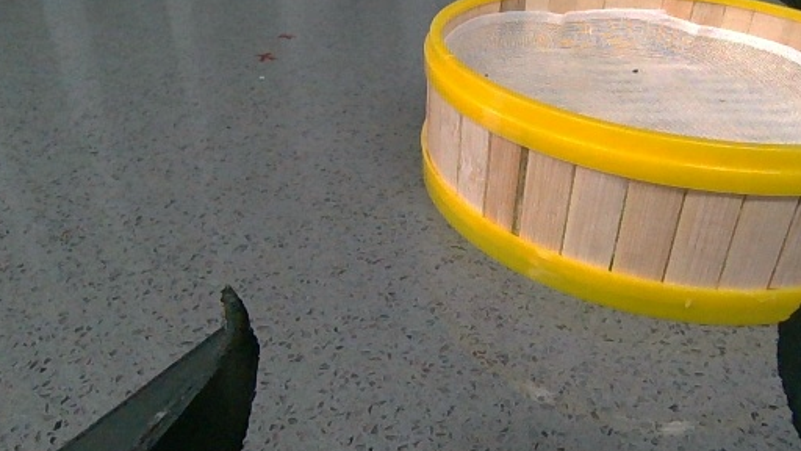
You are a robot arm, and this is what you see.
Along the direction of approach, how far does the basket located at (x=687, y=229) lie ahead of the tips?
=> About 3.6 in.
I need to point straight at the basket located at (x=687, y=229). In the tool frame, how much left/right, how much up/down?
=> Move 2.6 in to the right and 1.4 in down.
